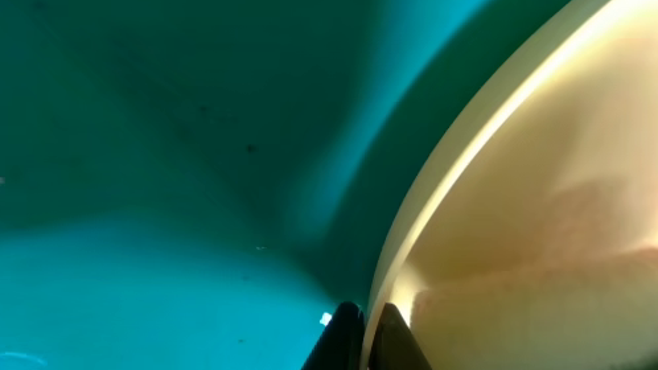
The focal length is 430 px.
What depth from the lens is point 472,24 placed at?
0.230 feet

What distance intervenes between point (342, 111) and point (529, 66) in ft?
0.11

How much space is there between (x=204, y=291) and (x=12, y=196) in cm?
3.9

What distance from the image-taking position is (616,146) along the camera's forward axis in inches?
3.42

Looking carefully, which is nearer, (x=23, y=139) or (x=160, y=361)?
(x=23, y=139)

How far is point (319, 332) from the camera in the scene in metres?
0.11

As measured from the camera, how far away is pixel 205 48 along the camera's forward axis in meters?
0.07

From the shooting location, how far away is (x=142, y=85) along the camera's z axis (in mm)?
71

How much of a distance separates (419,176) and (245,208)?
35 millimetres

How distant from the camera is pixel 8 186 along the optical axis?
0.255 feet

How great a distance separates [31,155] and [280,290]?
0.176 feet

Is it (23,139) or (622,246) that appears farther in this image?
(622,246)

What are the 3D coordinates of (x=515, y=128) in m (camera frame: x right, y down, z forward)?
(0.037, -0.011, 0.081)

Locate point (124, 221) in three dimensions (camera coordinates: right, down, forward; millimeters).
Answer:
(-38, 7, 84)

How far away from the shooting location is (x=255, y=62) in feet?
0.23

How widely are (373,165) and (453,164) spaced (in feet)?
0.05

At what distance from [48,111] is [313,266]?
0.06m

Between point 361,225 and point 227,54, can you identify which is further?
point 361,225

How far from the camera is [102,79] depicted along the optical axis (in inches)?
2.75

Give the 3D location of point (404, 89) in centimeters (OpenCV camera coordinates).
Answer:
(1.4, -1.7, 7.5)

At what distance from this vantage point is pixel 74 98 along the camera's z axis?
0.07 meters
